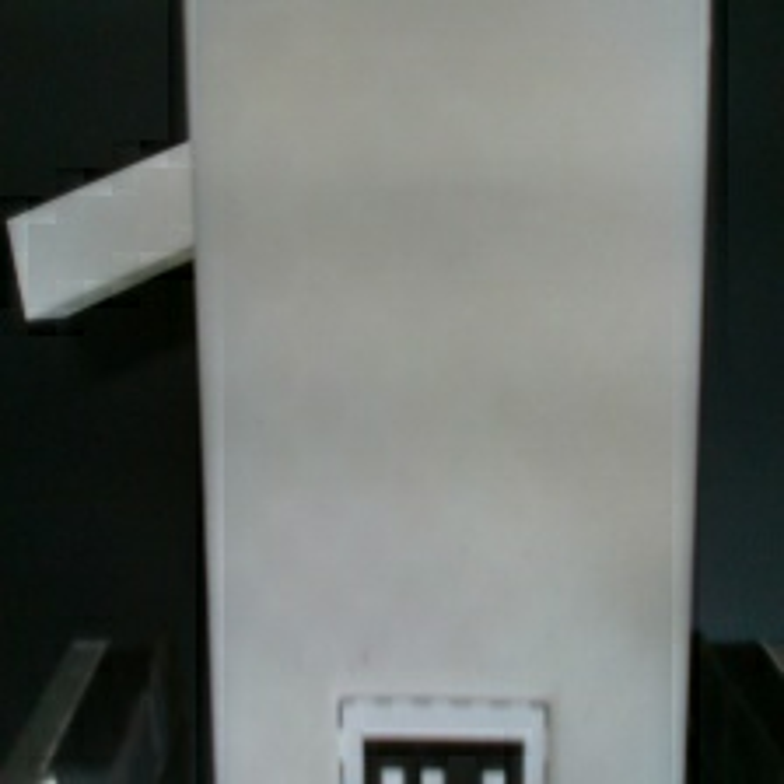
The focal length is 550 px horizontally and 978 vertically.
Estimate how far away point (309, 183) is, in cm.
6.3
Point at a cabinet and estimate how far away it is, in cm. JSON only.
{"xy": [446, 351], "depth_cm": 6.3}
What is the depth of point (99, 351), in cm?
22.4
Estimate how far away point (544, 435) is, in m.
0.063
